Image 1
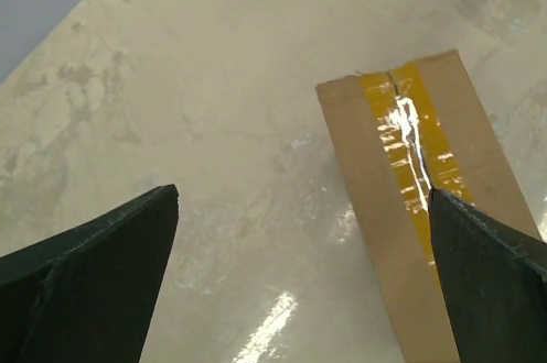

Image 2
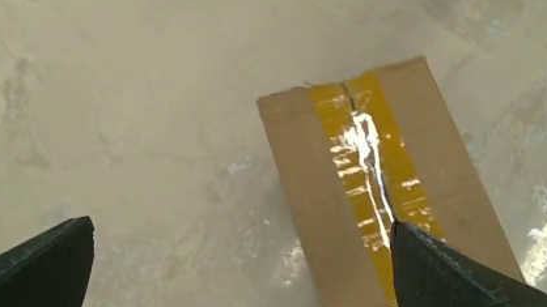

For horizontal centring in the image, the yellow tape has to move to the left.
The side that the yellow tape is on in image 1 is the right.
